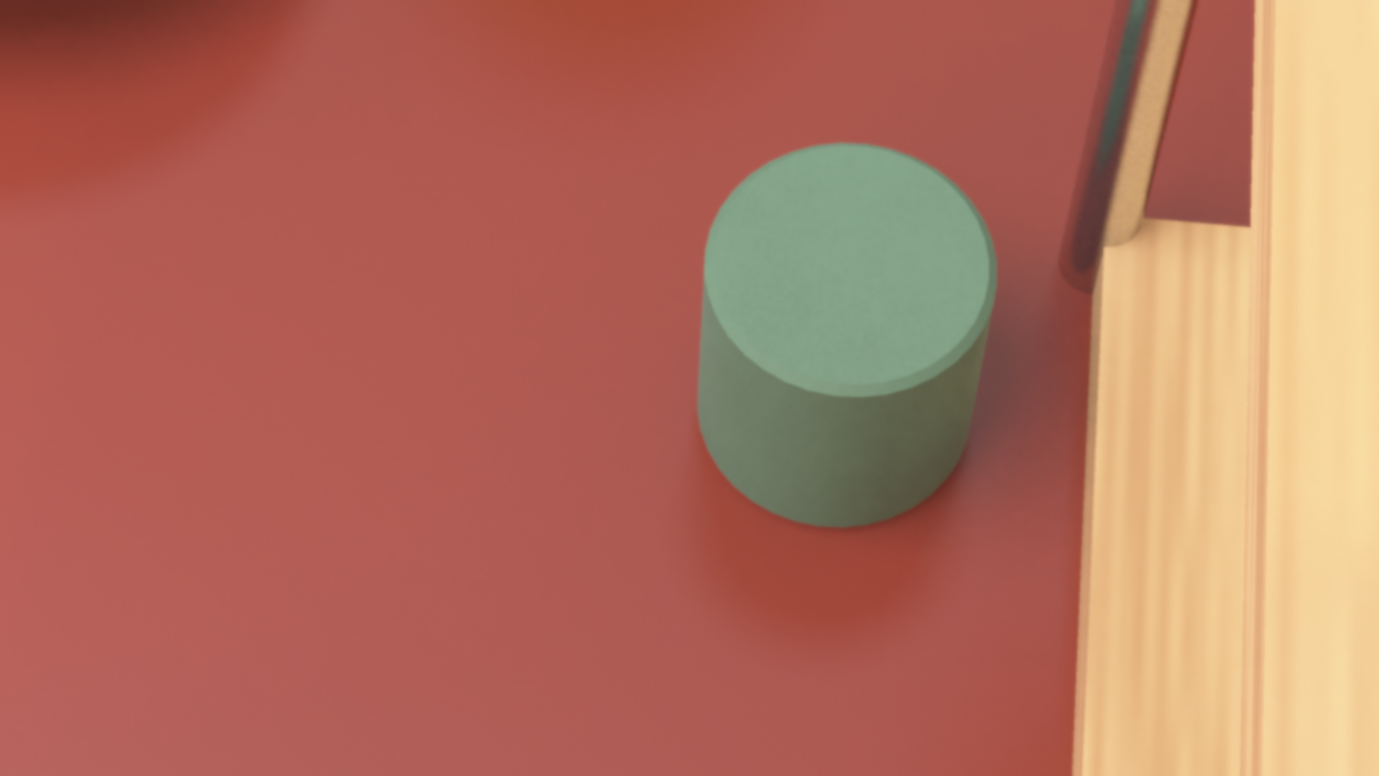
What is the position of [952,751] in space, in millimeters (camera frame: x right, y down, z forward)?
(35, 49, 504)

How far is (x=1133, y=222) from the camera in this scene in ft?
1.712

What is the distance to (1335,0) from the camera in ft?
1.181

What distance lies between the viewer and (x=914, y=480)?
0.512 m

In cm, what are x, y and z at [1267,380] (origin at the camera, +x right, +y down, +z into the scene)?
(5.2, -0.1, 34.2)

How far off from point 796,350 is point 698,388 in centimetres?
3.7

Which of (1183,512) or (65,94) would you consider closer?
(1183,512)

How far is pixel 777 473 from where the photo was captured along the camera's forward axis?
20.01 inches

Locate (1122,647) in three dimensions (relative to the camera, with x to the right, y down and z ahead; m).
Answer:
(0.057, 0.034, 0.497)

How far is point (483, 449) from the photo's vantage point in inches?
20.63

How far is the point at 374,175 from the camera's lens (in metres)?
0.545

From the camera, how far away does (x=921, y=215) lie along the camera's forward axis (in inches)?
19.54

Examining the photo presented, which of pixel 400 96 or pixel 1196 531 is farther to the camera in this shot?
pixel 400 96

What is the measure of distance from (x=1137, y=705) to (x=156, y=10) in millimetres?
180

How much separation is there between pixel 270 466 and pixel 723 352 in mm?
70

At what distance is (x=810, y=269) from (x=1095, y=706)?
0.225 feet

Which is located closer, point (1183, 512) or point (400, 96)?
point (1183, 512)

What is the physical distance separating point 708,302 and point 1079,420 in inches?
2.57

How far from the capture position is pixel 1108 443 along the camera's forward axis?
511mm

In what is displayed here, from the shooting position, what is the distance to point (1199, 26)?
56.0 centimetres
